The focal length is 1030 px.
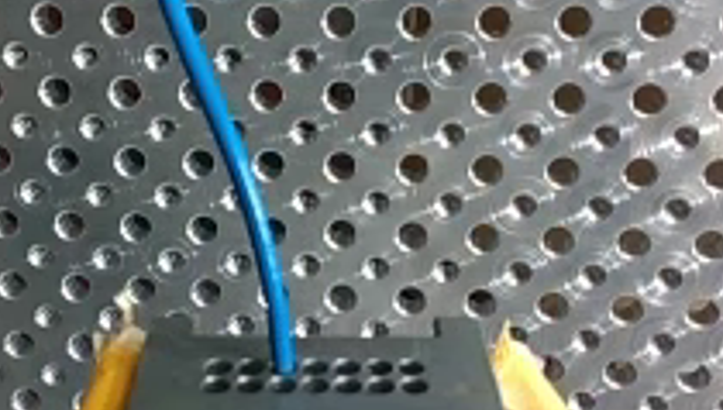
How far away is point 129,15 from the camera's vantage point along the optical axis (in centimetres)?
28.3

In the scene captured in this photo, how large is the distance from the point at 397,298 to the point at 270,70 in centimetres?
7.5

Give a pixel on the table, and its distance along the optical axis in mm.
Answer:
(686, 129), 281 mm

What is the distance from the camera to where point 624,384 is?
305mm

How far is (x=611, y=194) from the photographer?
285 mm

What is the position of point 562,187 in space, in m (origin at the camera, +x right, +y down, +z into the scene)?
(0.055, -0.005, 0.285)

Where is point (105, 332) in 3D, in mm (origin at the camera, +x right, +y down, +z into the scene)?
(-78, 39, 310)

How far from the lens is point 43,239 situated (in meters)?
0.302

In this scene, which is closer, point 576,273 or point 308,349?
point 308,349

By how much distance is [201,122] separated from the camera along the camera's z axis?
286 millimetres

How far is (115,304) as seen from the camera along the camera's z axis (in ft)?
1.008

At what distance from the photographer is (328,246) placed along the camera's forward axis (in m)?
0.296

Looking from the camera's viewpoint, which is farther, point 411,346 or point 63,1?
point 63,1

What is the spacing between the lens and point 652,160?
0.923ft

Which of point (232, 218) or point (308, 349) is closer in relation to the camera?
point (308, 349)

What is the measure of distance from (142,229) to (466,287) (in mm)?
96

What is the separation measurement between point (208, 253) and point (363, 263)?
4.5cm

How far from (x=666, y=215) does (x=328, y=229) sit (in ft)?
0.302
